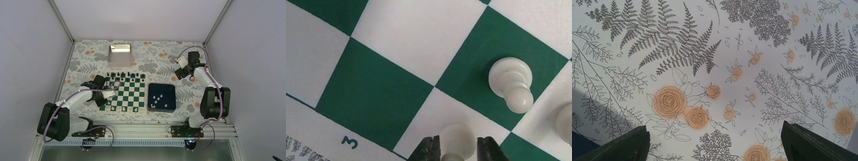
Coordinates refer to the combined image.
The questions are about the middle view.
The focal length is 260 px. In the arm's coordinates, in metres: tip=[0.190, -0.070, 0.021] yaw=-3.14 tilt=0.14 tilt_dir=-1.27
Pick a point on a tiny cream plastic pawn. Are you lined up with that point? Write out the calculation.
Tiny cream plastic pawn: pixel (456, 155)
Spot straight below the gripper: (458, 150)
Gap right in the image ≈ -0.001 m
Gap up in the image ≈ 0.000 m
Image right, in the arm's axes = (cos(yaw), sin(yaw)) = (cos(-3.14), sin(-3.14)) = (-1.000, -0.002)
Image up, in the arm's axes = (-sin(yaw), cos(yaw)) = (0.002, -1.000)
Move = gap right × image right + gap up × image up = -0.001 × (-1.000, -0.002) + 0.000 × (0.002, -1.000) = (0.001, 0.000) m
New position = tip + move = (0.190, -0.070) + (0.001, 0.000) = (0.191, -0.070) m
Distance to move = √(0.001² + 0.000²) = 0.001 m
Lined up (within 0.02 m)? 0.001 < 0.02, so yes
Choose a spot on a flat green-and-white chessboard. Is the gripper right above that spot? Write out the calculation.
Flat green-and-white chessboard: pixel (407, 19)
Spot straight below the gripper: (458, 150)
Gap right in the image ≈ -0.019 m
Gap up in the image ≈ 0.045 m
Image right, in the arm's axes = (cos(yaw), sin(yaw)) = (cos(-3.14), sin(-3.14)) = (-1.000, -0.002)
Image up, in the arm's axes = (-sin(yaw), cos(yaw)) = (0.002, -1.000)
Move = gap right × image right + gap up × image up = -0.019 × (-1.000, -0.002) + 0.045 × (0.002, -1.000) = (0.019, -0.045) m
New position = tip + move = (0.190, -0.070) + (0.019, -0.045) = (0.209, -0.115) m
Distance to move = √(0.019² + (-0.045)²) = 0.049 m
Lined up (within 0.02 m)? 0.049 ≥ 0.02, so no
